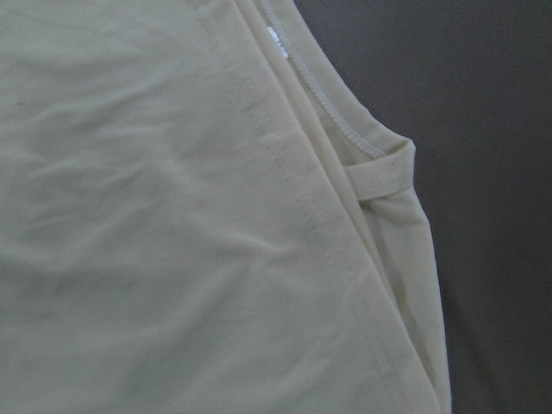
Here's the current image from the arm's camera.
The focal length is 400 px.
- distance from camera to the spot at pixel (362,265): 18 centimetres
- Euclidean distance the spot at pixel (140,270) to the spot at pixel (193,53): 11 centimetres
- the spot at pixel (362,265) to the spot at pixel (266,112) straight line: 9 centimetres
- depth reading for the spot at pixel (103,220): 20 centimetres
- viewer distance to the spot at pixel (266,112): 20 centimetres
